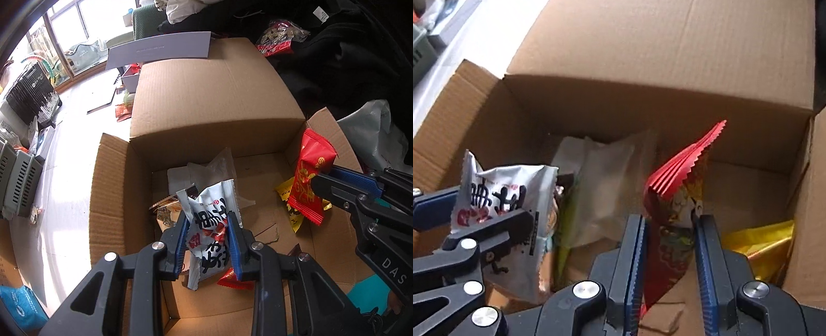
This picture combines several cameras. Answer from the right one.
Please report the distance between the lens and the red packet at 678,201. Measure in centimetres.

About 11.7 cm.

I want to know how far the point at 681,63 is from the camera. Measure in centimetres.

About 20.1 cm.

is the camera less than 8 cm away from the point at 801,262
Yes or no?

No.

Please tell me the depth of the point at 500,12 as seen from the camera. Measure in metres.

About 1.242 m.

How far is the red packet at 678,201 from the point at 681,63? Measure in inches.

About 4.5 in.

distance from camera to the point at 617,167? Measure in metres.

About 0.240 m.

